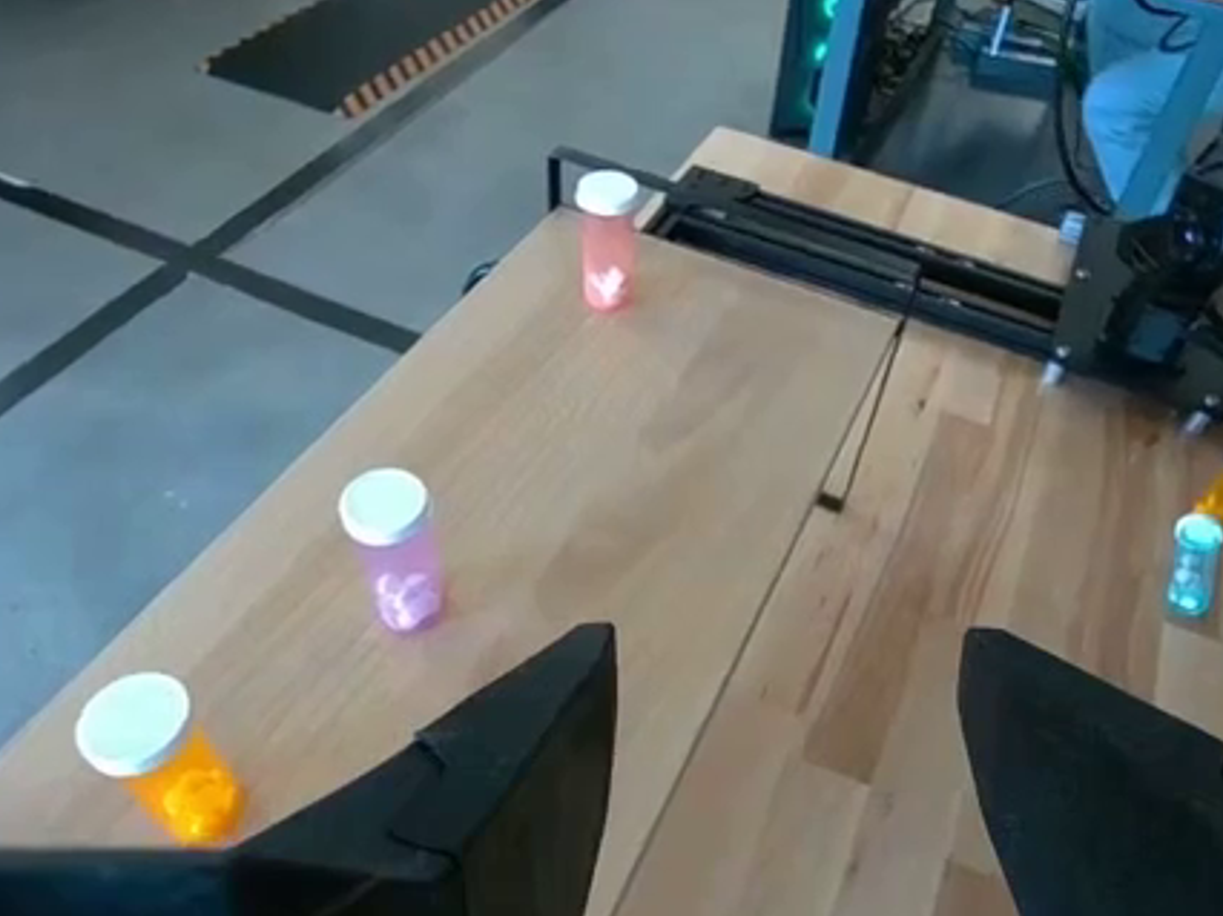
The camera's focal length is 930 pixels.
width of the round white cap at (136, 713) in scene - 3 cm.
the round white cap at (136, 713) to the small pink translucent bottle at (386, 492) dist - 9 cm.
